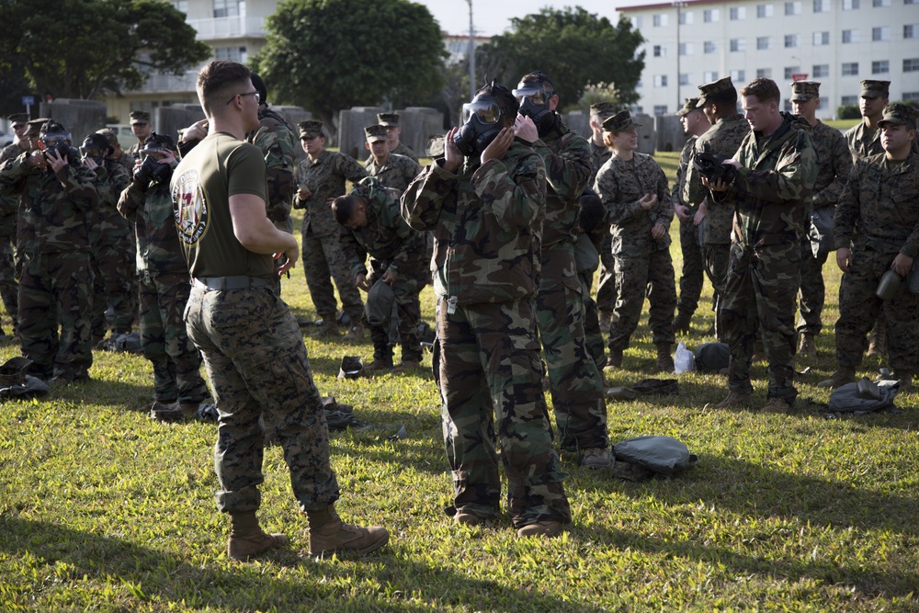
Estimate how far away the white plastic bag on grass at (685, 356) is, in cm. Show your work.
Endpoints: (680, 342), (681, 373)
Actual span ≈ 30.3 cm
Apparent span = √((681 − 680)² + (373 − 342)²) = 31 px
Focal length ≈ 920 px
Distance = focal length × actual span ÷ apparent span = 920 × 30.3 ÷ 31 = 899.2 cm
